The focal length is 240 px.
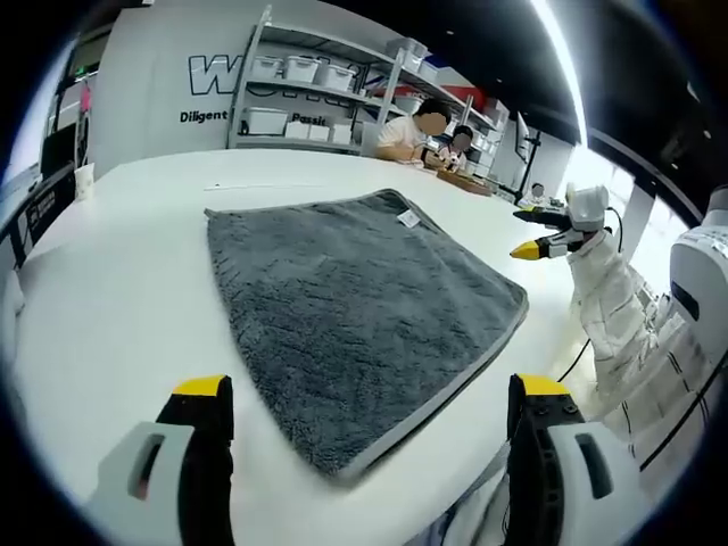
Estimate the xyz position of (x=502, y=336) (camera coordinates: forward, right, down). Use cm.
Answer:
(22.7, 14.5, 6.9)

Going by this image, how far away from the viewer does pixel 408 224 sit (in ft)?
1.372

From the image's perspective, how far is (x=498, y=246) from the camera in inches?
20.62

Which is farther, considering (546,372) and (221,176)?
(221,176)

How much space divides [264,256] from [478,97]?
5458 mm

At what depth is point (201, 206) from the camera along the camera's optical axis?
328mm

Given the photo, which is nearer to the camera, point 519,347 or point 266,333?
point 266,333

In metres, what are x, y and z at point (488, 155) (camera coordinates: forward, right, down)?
(4.253, 2.551, -2.497)

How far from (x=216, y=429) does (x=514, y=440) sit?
10.9 cm

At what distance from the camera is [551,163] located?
162.82 inches

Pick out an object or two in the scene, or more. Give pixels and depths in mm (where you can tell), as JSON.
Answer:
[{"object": "white table", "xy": [126, 286]}, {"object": "dark grey folded towel", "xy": [354, 302], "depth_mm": 217}, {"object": "cup", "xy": [84, 179]}]

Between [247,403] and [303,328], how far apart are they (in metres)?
0.072

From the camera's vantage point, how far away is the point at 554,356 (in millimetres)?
230

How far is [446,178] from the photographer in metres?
1.286

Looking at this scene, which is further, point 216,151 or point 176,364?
point 216,151

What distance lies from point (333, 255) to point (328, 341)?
0.128m

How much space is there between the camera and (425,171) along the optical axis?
1460mm

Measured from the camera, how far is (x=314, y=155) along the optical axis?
942 millimetres
